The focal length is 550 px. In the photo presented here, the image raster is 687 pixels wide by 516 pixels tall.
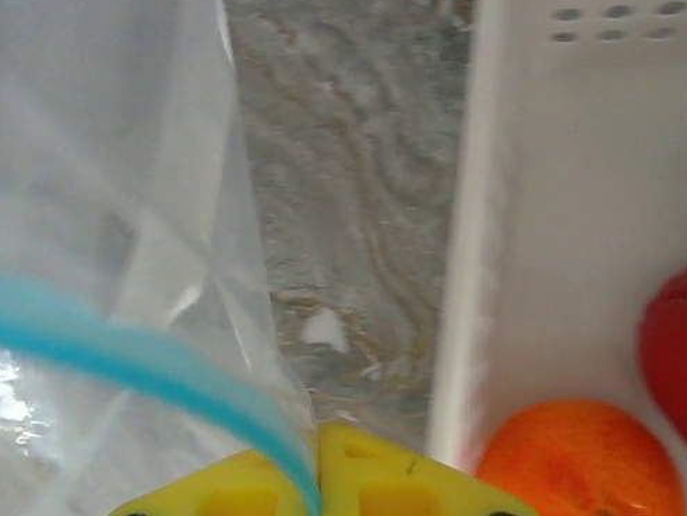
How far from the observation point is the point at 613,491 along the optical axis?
0.532 ft

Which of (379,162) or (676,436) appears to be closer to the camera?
(676,436)

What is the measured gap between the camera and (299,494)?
0.07 m

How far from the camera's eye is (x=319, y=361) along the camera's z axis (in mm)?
241

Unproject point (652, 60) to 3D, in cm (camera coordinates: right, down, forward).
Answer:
(11.4, -7.3, 20.5)

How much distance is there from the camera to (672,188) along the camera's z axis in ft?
0.66

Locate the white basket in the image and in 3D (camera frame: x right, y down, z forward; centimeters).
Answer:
(493, 190), at (4.1, -1.9, 15.3)

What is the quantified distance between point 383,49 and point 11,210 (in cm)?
22.8

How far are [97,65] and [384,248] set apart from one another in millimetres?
196

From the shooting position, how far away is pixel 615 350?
203mm

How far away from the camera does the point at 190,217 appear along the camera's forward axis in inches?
10.60

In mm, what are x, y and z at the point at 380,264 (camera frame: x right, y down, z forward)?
(15, 3, 235)

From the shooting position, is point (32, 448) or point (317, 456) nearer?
point (317, 456)

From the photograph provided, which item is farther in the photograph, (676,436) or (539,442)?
(676,436)

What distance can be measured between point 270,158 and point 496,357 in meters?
0.13

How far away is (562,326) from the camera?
21.0 cm

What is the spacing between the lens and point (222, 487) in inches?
2.79

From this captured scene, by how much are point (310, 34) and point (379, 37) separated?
34mm
